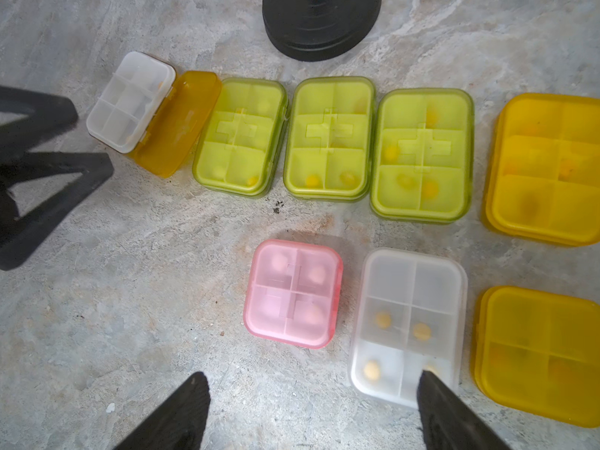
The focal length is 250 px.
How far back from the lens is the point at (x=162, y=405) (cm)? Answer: 7.4 centimetres
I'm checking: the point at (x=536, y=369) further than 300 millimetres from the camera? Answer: no
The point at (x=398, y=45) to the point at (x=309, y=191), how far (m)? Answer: 0.160 metres
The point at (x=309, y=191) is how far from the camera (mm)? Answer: 206 millimetres
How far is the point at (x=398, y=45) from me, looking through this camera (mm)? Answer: 241 millimetres
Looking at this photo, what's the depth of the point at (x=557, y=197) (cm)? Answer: 16.6 centimetres
